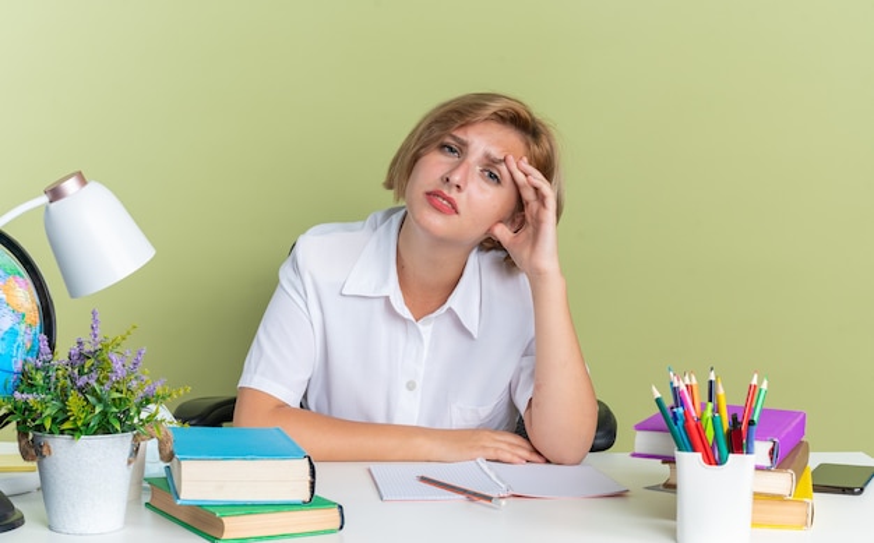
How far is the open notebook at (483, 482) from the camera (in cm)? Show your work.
Edges: (372, 480), (611, 477)
True size across the line of sight ~ 35.8 cm
Size in pixels = sqrt((611 - 372)**2 + (480 - 477)**2) = 239 px
Focal length ~ 1050 px
Depth = focal length * true size / size in pixels = 1050 * 35.8 / 239 = 157.3 cm
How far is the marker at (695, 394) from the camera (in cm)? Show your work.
Edges: (691, 372), (698, 416)
True size across the line of sight ~ 5.7 cm
Size in pixels = sqrt((698 - 691)**2 + (416 - 372)**2) = 45 px
Depth = focal length * true size / size in pixels = 1050 * 5.7 / 45 = 133.0 cm
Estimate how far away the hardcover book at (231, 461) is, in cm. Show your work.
Edges: (166, 466), (314, 466)
True size across the line of sight ~ 17.3 cm
Size in pixels = 314 - 166 = 148 px
Depth = focal length * true size / size in pixels = 1050 * 17.3 / 148 = 122.7 cm
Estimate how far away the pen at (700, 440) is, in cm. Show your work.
Edges: (686, 411), (710, 465)
True size across the line of sight ~ 7.0 cm
Size in pixels = sqrt((710 - 686)**2 + (465 - 411)**2) = 59 px
Depth = focal length * true size / size in pixels = 1050 * 7.0 / 59 = 124.6 cm
